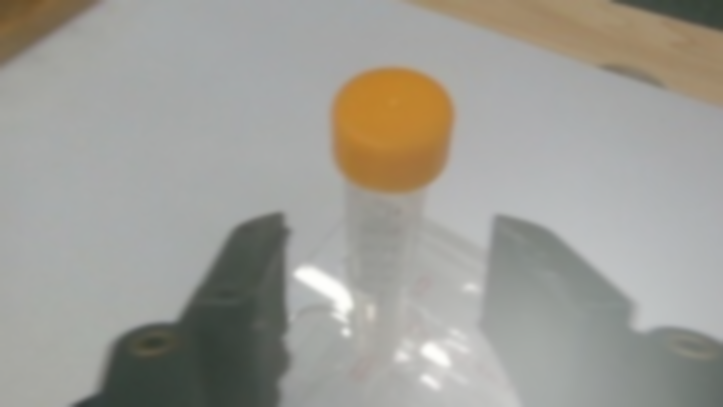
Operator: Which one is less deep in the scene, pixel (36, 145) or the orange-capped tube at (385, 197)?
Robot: The orange-capped tube at (385, 197)
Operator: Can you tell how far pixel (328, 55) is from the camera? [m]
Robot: Approx. 0.290 m
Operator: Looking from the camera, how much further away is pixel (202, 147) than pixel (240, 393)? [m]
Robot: Approx. 0.175 m
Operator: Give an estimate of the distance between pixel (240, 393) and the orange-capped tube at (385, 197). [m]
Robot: Approx. 0.040 m
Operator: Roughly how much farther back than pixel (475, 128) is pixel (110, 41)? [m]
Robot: Approx. 0.051 m
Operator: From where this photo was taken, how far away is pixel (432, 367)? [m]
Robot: Approx. 0.177 m
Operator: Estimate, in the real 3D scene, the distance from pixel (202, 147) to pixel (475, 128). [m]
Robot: Approx. 0.132 m
